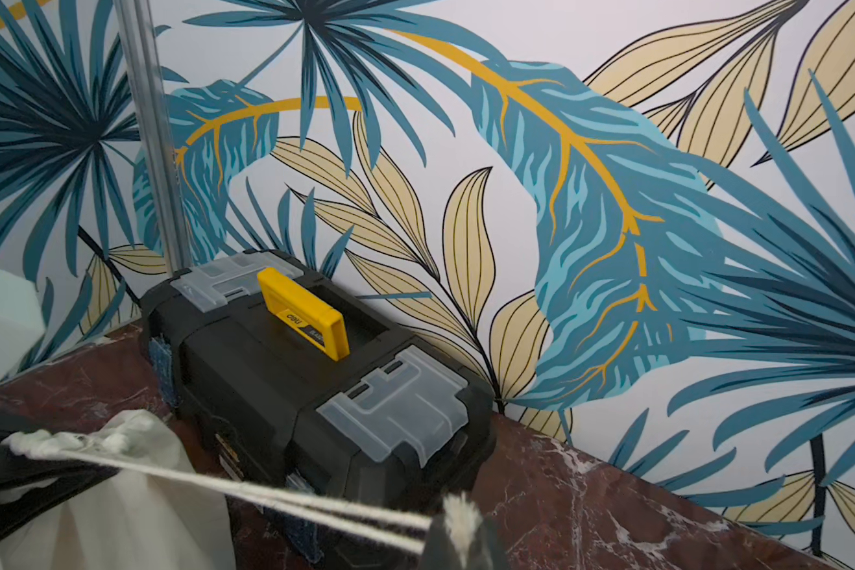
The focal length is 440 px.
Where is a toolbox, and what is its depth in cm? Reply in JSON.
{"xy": [369, 426], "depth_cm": 38.8}
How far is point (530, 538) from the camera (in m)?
0.52
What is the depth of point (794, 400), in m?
0.52
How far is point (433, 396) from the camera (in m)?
0.43
